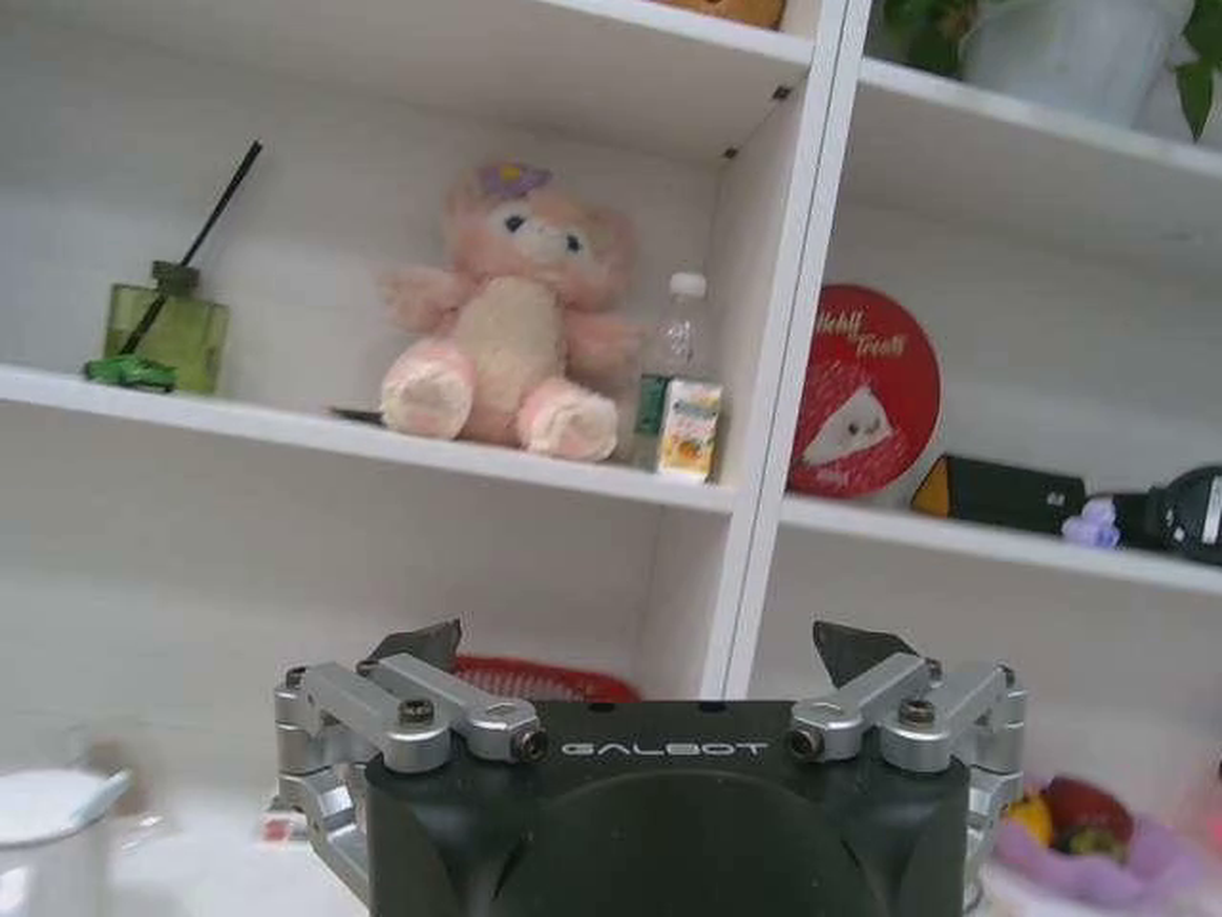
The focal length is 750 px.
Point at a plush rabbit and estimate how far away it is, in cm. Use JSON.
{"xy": [520, 352], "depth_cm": 65.0}
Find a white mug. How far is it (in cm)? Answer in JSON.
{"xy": [52, 810], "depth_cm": 43.5}
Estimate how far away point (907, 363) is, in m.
0.757
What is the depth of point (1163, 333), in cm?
87.5
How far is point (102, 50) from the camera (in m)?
0.702
